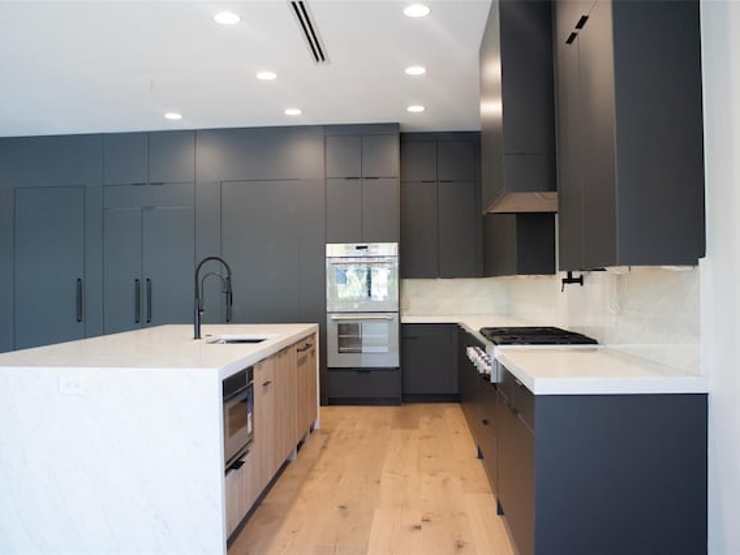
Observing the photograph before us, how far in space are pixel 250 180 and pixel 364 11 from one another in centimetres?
260

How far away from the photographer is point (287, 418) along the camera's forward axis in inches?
128

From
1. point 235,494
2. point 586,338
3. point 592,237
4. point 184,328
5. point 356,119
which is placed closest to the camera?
point 592,237

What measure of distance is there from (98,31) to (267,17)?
1.06 metres

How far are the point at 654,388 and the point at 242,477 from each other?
5.70 ft

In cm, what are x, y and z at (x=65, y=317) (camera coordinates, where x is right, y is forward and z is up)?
(-308, 539, -40)

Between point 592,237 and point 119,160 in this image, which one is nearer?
point 592,237

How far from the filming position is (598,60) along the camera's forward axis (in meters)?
1.83

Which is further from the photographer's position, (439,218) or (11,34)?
(439,218)

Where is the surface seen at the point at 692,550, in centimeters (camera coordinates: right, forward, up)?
(104, 171, -88)

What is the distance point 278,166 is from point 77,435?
359 centimetres

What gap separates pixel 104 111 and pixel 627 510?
4865 mm

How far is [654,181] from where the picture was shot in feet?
5.56

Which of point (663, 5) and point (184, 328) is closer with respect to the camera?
point (663, 5)

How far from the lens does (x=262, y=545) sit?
2.42m

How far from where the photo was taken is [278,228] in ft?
17.1

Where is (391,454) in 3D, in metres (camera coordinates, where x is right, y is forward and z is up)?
(0.15, 3.70, -1.23)

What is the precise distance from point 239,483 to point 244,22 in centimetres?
253

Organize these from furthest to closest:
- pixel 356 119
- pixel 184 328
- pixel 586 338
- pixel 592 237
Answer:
pixel 356 119 > pixel 184 328 > pixel 586 338 > pixel 592 237

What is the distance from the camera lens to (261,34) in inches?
129

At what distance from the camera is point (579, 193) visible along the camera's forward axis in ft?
6.89

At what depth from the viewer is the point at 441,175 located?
215 inches

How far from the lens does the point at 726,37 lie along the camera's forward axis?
1602 mm
